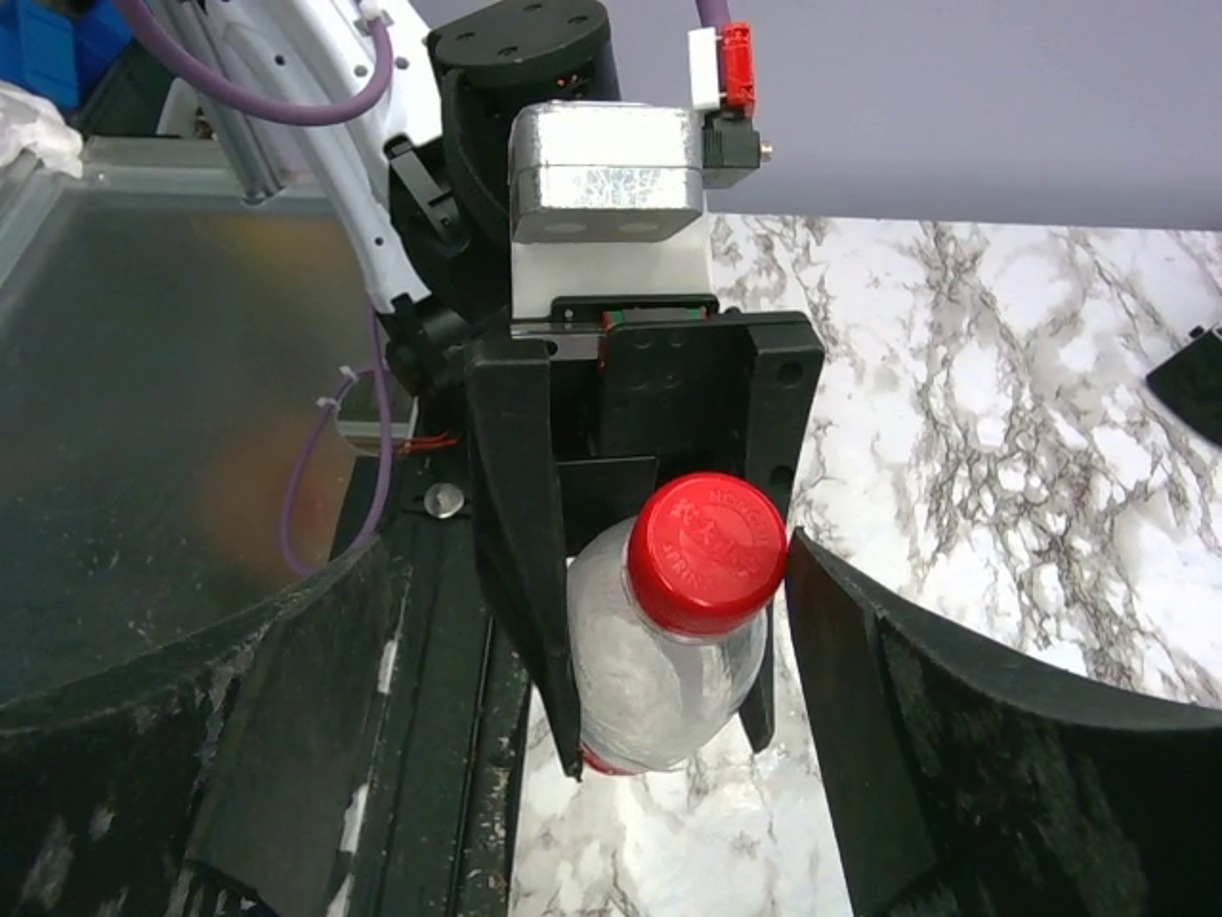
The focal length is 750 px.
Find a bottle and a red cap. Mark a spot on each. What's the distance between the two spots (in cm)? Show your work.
Bottle: pixel (673, 591), depth ~ 14.4 cm
Red cap: pixel (707, 545), depth ~ 14.7 cm
Difference across the image ~ 1.1 cm
Depth difference = 14.7 - 14.4 = 0.3 cm
Straight-line distance = sqrt(difference across the image**2 + depth difference**2) = sqrt(1.1**2 + 0.3**2) = 1.1 cm
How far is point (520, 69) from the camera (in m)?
0.222
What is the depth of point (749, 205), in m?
0.776
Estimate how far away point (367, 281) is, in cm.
48.3
